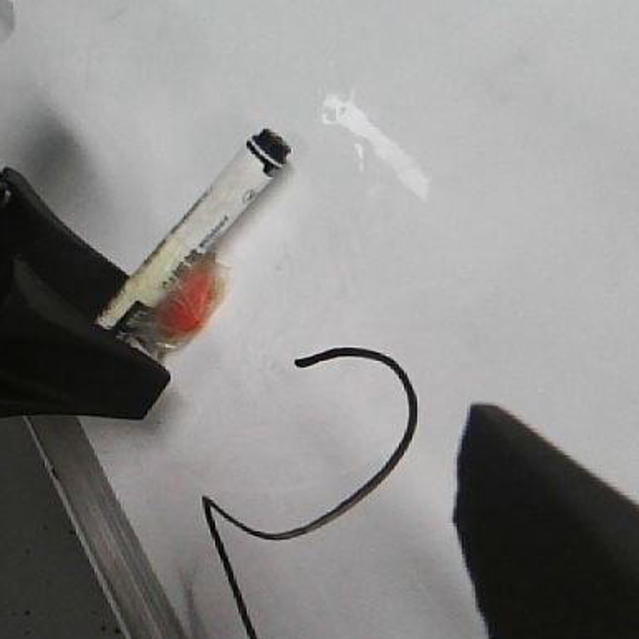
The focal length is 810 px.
1. What's the horizontal offset of the marker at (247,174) from the tool tip in this view?
right: 0.9 cm
2. Along the gripper's pointing direction, would the marker lie beyond a 10 cm advance?
yes
